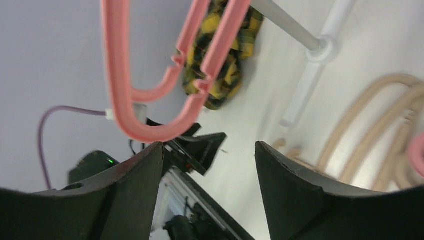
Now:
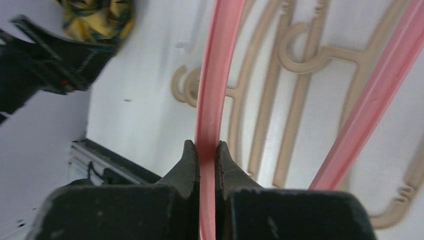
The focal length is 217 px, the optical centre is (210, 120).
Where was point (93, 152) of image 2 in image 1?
[186, 183]
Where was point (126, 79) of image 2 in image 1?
[226, 132]
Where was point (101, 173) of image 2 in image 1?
[192, 206]
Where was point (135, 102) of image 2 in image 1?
[230, 155]
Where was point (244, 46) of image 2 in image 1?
[350, 142]
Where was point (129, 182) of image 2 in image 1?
[215, 223]
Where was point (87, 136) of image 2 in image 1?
hidden
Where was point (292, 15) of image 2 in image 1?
[415, 129]
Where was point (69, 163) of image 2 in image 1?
[165, 185]
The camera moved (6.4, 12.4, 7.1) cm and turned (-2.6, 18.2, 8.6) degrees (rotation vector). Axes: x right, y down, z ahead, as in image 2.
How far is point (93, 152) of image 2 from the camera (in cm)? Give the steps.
In image 1: (186, 183)
Lens distortion: small
Without the rotation = (186, 183) rotated by (2.6, -18.2, -8.6) degrees = (122, 186)
Disparity in y = 186 - 152 = 34 px
Pixels from centre = 186 - 120 = 66 px
Depth = (focal length * move down - pixels from centre * move ahead) / disparity = (217 * 12.4 - 66 * 7.1) / 34 = (2690.8 - 468.6) / 34 = 2222.2 / 34 = 65.4 cm
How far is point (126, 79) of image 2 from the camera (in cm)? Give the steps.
In image 1: (226, 132)
Lens distortion: small
Without the rotation = (226, 132) rotated by (2.6, -18.2, -8.6) degrees = (157, 125)
Disparity in y = 125 - 79 = 46 px
Pixels from centre = 125 - 120 = 5 px
Depth = (focal length * move down - pixels from centre * move ahead) / disparity = (217 * 12.4 - 5 * 7.1) / 46 = (2690.8 - 35.5) / 46 = 2655.3 / 46 = 57.7 cm
